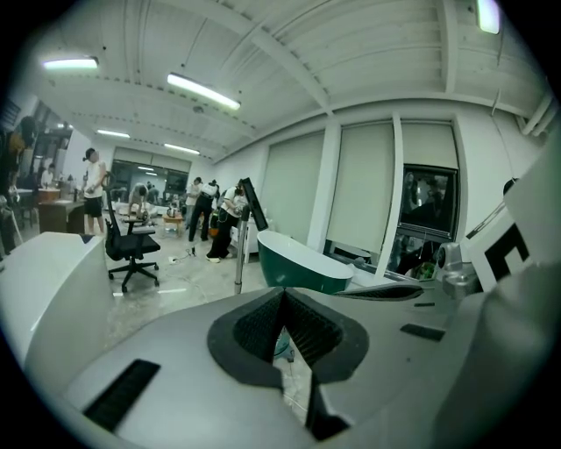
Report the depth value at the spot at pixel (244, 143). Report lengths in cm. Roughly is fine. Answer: Somewhere near 335 centimetres.
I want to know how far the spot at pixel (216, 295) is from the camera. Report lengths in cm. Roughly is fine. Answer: I'd say 126 centimetres.
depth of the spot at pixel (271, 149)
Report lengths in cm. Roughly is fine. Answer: Roughly 299 centimetres.
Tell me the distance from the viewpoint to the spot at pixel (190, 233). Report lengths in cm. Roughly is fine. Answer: 258 centimetres, roughly.
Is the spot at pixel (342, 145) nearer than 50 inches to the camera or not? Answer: No
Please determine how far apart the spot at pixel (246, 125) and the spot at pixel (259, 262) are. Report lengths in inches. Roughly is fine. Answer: Roughly 121 inches.
